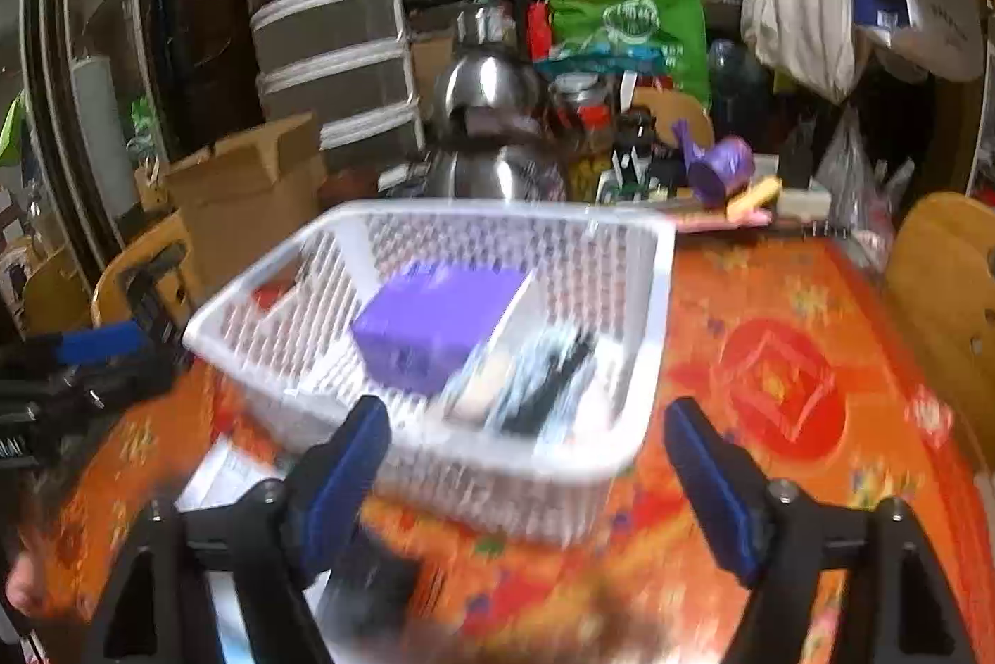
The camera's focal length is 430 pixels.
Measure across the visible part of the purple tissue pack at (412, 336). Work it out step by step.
True span ≈ 12.6 cm
Edge pixels: (372, 378), (483, 266)
Apparent span = √((483 − 372)² + (378 − 266)²) = 158 px
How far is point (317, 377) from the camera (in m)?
0.355
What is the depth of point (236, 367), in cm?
20.2
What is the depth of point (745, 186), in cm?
52.7
